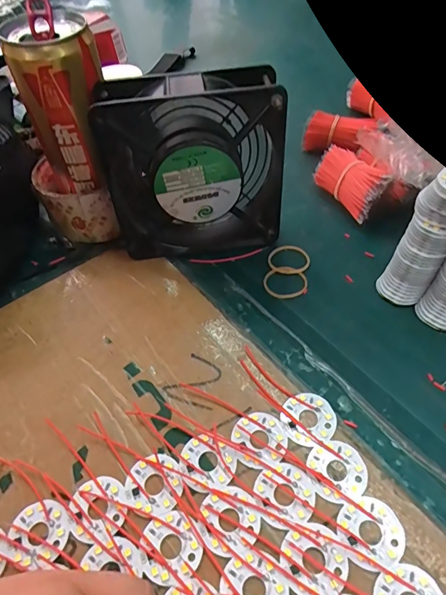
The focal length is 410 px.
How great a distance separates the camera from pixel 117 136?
0.828ft

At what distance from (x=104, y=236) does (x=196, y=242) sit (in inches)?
3.19

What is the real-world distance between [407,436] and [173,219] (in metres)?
0.212

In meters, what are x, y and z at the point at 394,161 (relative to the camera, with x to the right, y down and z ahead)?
(0.134, -0.106, 0.317)

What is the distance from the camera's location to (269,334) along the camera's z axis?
276mm

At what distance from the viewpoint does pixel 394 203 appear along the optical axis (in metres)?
0.323

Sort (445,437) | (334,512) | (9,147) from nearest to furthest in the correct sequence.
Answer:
(334,512), (445,437), (9,147)

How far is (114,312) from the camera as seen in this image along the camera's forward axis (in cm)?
28.9

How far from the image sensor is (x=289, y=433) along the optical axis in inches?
9.01

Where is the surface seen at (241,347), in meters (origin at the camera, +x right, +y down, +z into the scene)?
(0.012, 0.033, 0.267)

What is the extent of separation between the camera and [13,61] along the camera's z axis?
0.251 meters

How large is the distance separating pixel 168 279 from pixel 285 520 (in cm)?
17.9

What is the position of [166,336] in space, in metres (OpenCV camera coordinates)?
(-0.038, 0.027, 0.276)

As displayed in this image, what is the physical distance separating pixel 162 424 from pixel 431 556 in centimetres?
15.0

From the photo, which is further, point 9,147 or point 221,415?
point 9,147

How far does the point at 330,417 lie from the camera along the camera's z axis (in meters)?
0.233

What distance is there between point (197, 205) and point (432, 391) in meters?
0.195

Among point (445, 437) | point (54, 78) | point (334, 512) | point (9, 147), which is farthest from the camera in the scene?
point (9, 147)

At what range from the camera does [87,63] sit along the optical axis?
0.263m

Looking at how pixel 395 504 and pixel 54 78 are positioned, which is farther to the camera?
pixel 54 78

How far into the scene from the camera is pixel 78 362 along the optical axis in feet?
0.875

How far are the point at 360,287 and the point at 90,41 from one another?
0.245m

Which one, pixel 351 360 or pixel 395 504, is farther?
pixel 351 360
